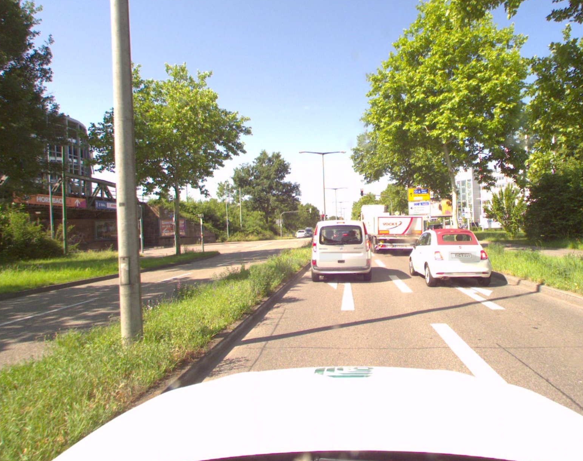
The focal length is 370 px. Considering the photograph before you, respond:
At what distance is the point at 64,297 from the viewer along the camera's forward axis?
1109 centimetres

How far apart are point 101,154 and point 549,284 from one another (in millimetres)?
26804

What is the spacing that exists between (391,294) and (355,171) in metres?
27.3

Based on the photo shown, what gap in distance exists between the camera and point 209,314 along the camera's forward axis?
574cm

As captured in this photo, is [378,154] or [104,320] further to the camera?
[378,154]

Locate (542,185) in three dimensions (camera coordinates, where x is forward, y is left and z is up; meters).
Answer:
(21.02, -15.81, 2.80)

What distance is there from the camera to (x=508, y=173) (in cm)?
1972

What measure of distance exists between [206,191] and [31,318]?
22697 millimetres

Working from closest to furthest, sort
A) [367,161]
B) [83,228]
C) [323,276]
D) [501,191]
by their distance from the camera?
1. [323,276]
2. [501,191]
3. [367,161]
4. [83,228]

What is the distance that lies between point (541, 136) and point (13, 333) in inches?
504

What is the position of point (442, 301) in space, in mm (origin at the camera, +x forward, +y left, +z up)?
(7081, -3092, -1423)

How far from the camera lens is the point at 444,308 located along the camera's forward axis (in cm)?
655

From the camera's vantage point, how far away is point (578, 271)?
795 centimetres

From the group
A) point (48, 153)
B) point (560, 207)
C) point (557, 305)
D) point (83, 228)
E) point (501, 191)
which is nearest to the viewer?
point (557, 305)

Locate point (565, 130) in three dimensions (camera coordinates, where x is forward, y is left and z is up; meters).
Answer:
(8.73, -7.23, 2.58)

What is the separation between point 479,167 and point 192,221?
47308 mm

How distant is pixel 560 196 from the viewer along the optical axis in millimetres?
20290

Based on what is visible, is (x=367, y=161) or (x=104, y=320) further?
(x=367, y=161)

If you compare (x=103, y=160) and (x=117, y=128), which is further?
(x=103, y=160)

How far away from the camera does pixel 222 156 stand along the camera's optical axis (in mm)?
26053

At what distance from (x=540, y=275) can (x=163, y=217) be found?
56389mm

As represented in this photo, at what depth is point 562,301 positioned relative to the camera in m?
6.60

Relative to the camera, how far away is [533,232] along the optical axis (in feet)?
78.6
